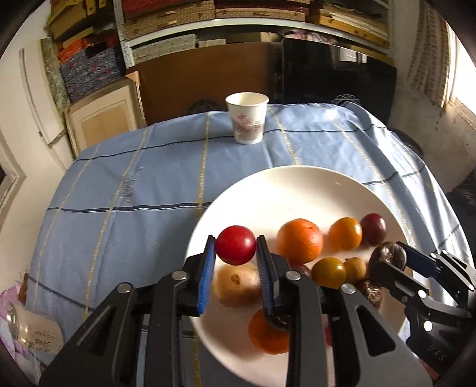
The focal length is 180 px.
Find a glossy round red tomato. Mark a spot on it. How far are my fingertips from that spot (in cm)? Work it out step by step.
Where the fingertips would meet: at (234, 244), depth ≈ 13.1 cm
Glossy round red tomato: at (236, 249), depth ≈ 11.0 cm
Forward = object depth - fingertip depth = 11.0 - 13.1 = -2.1 cm
Right of the fingertips ≈ 0.1 cm
Down from the fingertips ≈ -0.2 cm
Total distance = √(forward² + right² + down²) = √((-2.1)² + 0.1² + (-0.2)²) = 2.1 cm
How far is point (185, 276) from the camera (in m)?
0.078
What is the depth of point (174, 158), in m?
0.320
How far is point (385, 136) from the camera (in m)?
0.326
